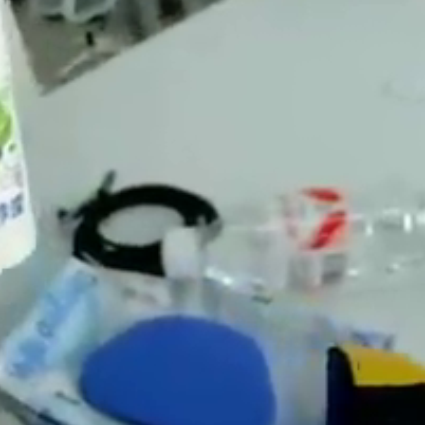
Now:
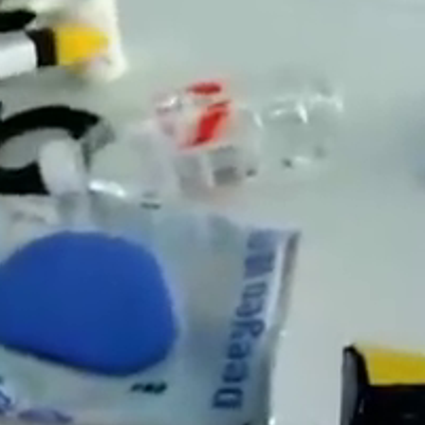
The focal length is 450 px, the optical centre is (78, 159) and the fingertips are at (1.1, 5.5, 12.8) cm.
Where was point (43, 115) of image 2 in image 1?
[151, 192]
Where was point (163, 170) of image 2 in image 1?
[278, 267]
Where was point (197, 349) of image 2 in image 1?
out of view
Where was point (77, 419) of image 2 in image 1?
out of view
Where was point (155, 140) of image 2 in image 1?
[276, 240]
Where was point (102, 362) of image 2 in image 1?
out of view
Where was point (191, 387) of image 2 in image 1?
out of view
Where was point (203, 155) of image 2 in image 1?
[316, 257]
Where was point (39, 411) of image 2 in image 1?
out of view
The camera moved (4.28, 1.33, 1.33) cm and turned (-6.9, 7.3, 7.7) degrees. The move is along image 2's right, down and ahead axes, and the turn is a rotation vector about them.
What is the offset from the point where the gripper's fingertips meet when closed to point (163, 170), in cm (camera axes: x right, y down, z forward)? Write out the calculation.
Match in image 1: (278, 267)
Lens distortion: too large to triangulate
Depth by eye ~ 23.6 cm
Right of the camera = (x - centre x) * depth / focal length = (163 - 78) * 23.6 / 450 = 4.5 cm
Down from the camera = (y - centre y) * depth / focal length = (170 - 159) * 23.6 / 450 = 0.6 cm
From the fingertips = (right, down, depth) - fingertips = (4.5, 0.6, 23.6) - (1.1, 5.5, 12.8) = (3.4, -4.9, 10.8) cm
Between the fingers? no
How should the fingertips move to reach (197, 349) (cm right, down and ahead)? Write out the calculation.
Match in image 1: out of view, so can't triangulate
Depth by eye ~ 17.5 cm
Right of the camera ~ 5.1 cm
Down from the camera ~ 8.2 cm
From the fingertips = (right, down, depth) - fingertips = (5.1, 8.2, 17.5) - (1.1, 5.5, 12.8) = (4.0, 2.7, 4.7) cm
Between the fingers? no
